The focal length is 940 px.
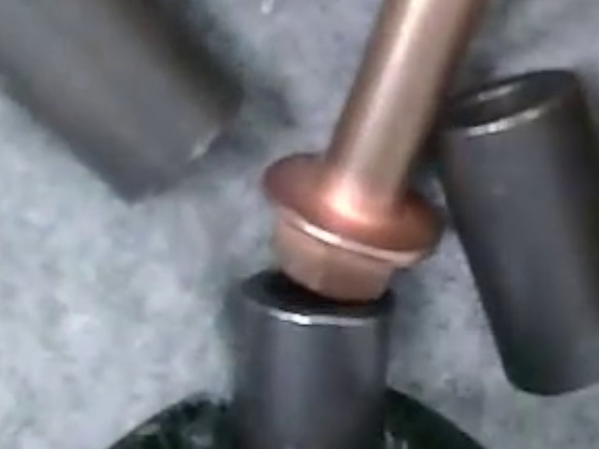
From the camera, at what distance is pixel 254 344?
0.345 ft

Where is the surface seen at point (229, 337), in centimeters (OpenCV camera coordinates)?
(-0.9, 1.4, 11.8)

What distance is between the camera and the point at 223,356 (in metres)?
0.12

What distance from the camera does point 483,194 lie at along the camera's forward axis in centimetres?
10.5

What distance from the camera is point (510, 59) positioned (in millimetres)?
112

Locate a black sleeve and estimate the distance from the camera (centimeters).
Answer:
(304, 393), 10.4 centimeters

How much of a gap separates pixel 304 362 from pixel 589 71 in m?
0.05

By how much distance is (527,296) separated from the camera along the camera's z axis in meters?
0.11

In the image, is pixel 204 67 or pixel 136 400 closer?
pixel 204 67

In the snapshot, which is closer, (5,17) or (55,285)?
(5,17)

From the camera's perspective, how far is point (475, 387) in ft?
0.41

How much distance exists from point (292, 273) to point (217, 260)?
14mm

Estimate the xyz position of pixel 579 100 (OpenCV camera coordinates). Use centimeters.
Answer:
(3.0, -1.3, 10.0)

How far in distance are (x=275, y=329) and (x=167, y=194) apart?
0.073 feet

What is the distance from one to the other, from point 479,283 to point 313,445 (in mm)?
28

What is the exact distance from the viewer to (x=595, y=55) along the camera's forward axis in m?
0.11

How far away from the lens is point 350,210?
0.10m
